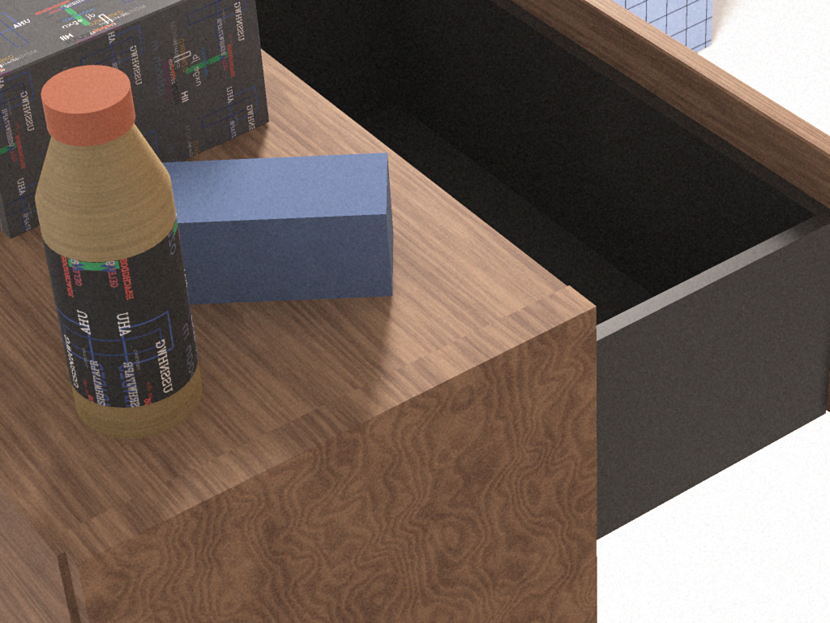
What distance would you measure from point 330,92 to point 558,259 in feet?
0.58

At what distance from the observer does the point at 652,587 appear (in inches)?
106.34

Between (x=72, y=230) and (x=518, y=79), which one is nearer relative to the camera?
(x=72, y=230)

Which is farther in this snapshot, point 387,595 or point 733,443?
point 733,443

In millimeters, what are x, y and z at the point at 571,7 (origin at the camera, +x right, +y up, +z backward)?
(77, 149, -1077)

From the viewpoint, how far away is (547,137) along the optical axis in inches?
44.49

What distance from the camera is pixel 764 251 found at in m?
0.94

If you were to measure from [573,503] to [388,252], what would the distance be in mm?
138

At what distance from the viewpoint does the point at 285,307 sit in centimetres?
85.9

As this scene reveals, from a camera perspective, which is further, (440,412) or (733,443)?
(733,443)

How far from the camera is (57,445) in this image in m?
0.80

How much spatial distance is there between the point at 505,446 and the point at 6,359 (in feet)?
0.64

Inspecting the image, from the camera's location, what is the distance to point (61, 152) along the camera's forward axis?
0.74 metres

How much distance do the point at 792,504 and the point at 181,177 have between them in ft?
6.71

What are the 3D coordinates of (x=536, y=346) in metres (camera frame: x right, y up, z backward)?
(0.046, -0.013, -0.839)

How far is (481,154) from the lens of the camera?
1196 mm

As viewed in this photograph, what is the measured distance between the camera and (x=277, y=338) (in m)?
0.84
